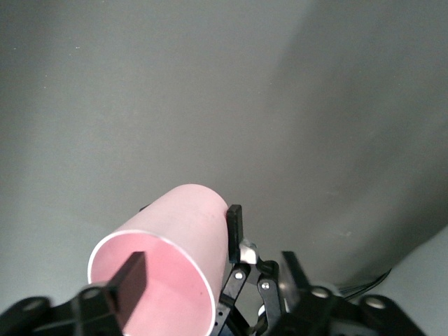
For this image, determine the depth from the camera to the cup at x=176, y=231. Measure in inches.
~5.9in
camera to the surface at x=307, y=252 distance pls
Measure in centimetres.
~73.6cm
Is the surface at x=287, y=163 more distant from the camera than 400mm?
yes
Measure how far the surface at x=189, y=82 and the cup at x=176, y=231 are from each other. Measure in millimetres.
~412mm
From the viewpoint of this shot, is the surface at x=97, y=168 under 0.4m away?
no
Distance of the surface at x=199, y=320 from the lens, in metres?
~0.171m
